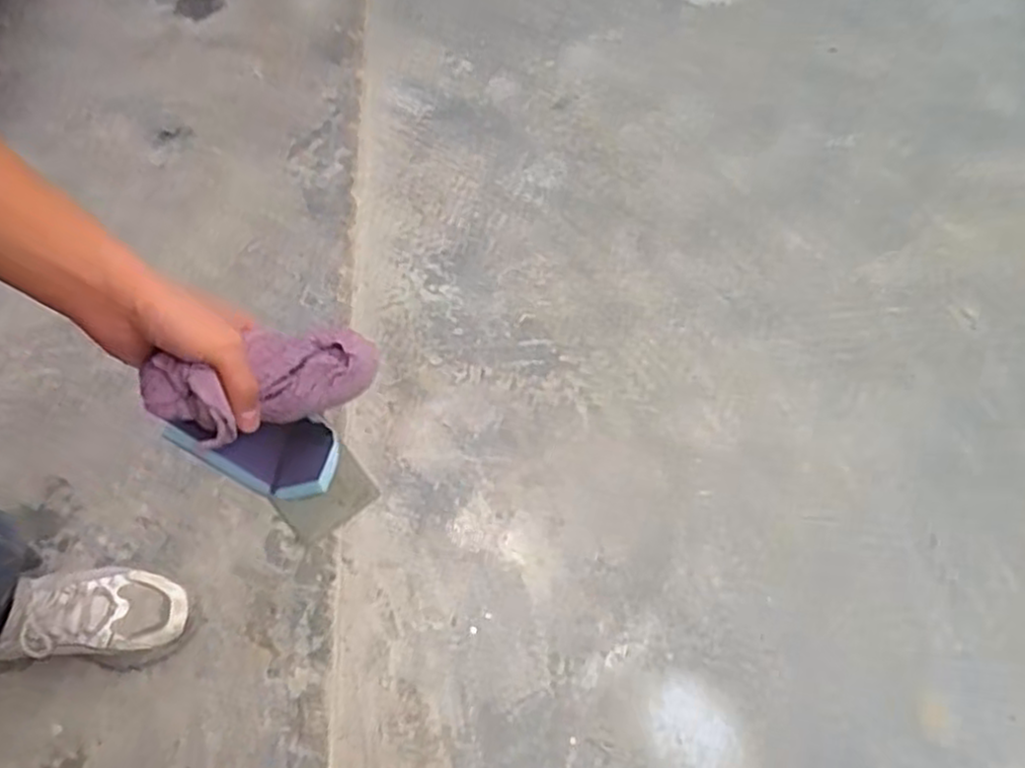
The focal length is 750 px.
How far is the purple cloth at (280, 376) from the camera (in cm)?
49.4
